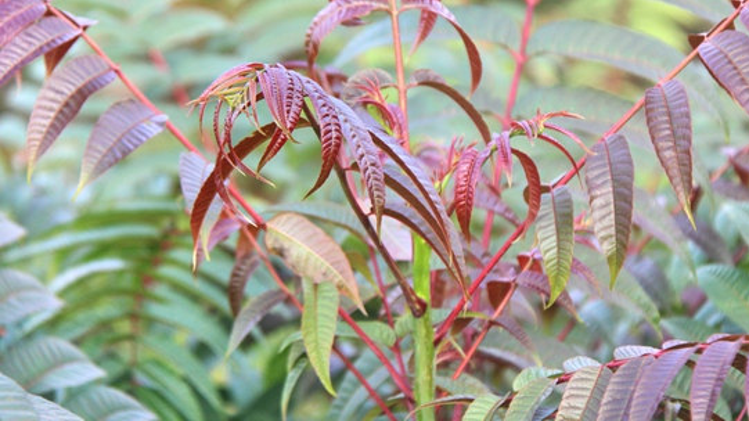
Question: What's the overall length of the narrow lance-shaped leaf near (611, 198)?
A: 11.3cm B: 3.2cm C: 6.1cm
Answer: C

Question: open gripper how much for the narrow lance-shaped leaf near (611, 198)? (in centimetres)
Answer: 1.8cm

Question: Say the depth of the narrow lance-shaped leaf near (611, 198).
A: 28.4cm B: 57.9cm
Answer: B

